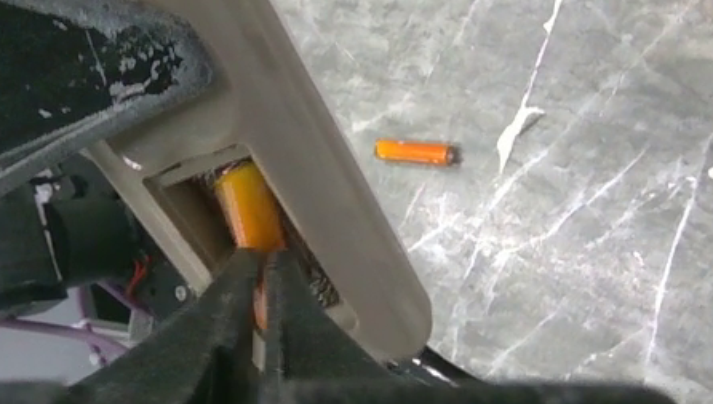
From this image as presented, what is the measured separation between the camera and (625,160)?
303 mm

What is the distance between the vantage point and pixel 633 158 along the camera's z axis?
0.300m

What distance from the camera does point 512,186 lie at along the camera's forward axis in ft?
1.092

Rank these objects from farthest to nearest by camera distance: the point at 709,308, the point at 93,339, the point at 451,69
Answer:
1. the point at 93,339
2. the point at 451,69
3. the point at 709,308

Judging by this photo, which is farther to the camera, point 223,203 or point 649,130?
point 649,130

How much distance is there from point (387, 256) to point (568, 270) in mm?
187

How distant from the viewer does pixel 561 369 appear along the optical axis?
329 mm

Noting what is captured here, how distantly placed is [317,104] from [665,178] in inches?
8.11

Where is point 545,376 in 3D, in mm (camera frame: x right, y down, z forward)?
(86, 80, 334)

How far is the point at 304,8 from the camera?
392mm

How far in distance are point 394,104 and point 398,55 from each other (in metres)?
0.026

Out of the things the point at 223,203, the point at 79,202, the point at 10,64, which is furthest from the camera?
the point at 79,202

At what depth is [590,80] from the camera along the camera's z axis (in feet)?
1.006

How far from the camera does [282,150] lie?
0.132m

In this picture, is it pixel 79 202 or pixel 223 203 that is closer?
pixel 223 203

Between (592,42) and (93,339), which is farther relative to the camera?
(93,339)

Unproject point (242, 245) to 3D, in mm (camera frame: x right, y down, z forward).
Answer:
(-24, 9, 141)

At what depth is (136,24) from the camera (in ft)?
0.343

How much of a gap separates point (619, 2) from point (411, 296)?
7.59 inches

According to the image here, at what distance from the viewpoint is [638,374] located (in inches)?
12.19

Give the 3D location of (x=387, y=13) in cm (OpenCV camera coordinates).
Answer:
(1.5, -9.9, 36.1)

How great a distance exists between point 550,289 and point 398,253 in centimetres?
18.5

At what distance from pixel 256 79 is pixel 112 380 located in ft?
0.209
